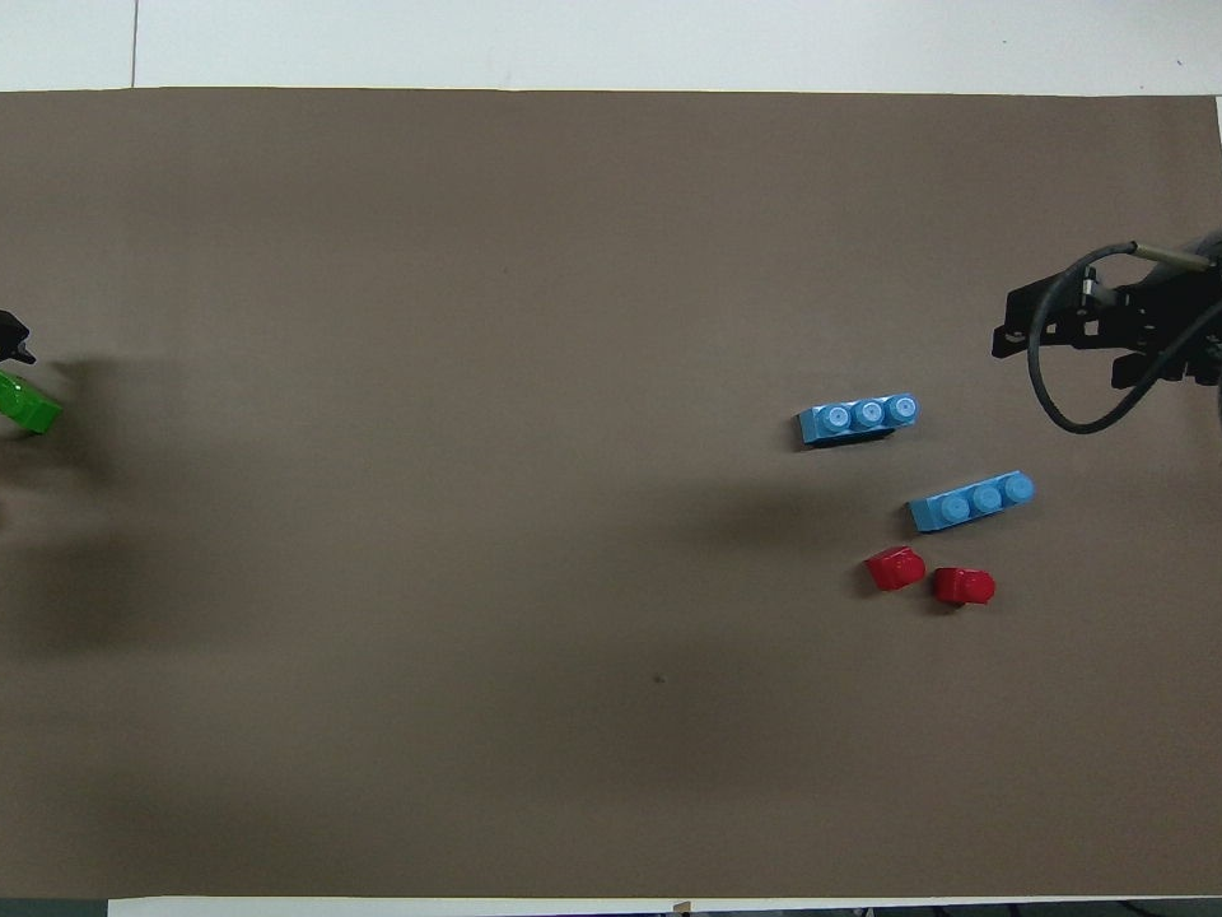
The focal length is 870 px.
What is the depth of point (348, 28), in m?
0.912
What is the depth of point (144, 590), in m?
0.841
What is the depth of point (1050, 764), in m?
0.821
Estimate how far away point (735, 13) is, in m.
0.916
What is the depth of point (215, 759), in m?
0.821
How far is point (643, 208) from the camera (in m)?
0.886
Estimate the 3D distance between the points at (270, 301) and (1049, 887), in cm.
93.1
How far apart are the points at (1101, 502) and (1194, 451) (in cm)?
10.2
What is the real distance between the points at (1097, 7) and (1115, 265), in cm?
28.1
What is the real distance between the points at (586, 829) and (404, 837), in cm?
17.1
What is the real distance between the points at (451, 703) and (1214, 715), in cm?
72.7
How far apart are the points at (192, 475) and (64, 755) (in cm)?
28.5
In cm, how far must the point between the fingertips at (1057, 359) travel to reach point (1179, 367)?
7.6
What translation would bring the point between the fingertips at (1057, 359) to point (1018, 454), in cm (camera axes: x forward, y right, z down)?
24.2, 11.8, 6.4
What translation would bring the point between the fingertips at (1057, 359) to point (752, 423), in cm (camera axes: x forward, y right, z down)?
25.0, -13.9, 3.4
